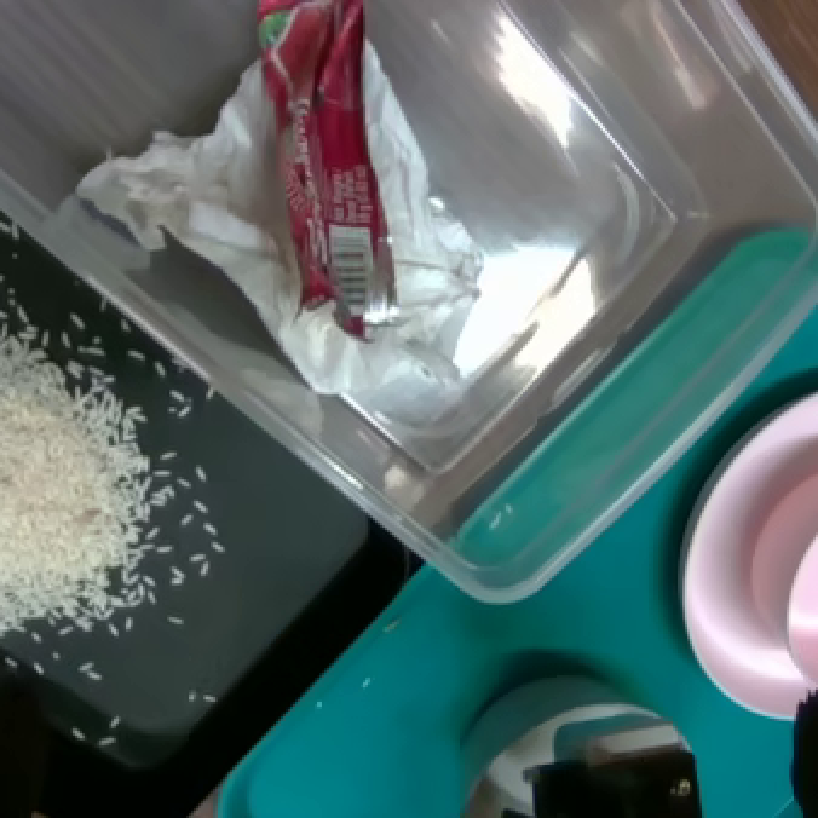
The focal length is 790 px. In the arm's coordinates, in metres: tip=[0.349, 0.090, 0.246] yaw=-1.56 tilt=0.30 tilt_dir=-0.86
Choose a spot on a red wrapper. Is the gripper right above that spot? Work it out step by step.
Red wrapper: pixel (310, 131)
Spot straight below the gripper: (289, 381)
Offset right in the image: about 0.009 m
Offset up in the image: about 0.089 m
Image right, in the arm's axes = (cos(yaw), sin(yaw)) = (cos(-1.56), sin(-1.56)) = (0.011, -1.000)
Image up, in the arm's axes = (-sin(yaw), cos(yaw)) = (1.000, 0.011)
Move = offset right * image right + offset up * image up = 0.009 * (0.011, -1.000) + 0.089 * (1.000, 0.011) = (0.089, -0.008) m
Goal = tip + move = (0.349, 0.090) + (0.089, -0.008) = (0.438, 0.082) m
Length of the move = sqrt(0.089^2 + (-0.008)^2) = 0.089 m
Lined up (within 0.02 m)? 0.089 >= 0.02, so no
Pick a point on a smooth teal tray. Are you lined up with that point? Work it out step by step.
Smooth teal tray: pixel (342, 795)
Spot straight below the gripper: (289, 381)
Offset right in the image: about 0.021 m
Offset up in the image: about -0.218 m
Image right, in the arm's axes = (cos(yaw), sin(yaw)) = (cos(-1.56), sin(-1.56)) = (0.011, -1.000)
Image up, in the arm's axes = (-sin(yaw), cos(yaw)) = (1.000, 0.011)
Move = offset right * image right + offset up * image up = 0.021 * (0.011, -1.000) + (-0.218) * (1.000, 0.011) = (-0.218, -0.023) m
Goal = tip + move = (0.349, 0.090) + (-0.218, -0.023) = (0.131, 0.067) m
Length of the move = sqrt((-0.218)^2 + (-0.023)^2) = 0.219 m
Lined up (within 0.02 m)? 0.219 >= 0.02, so no
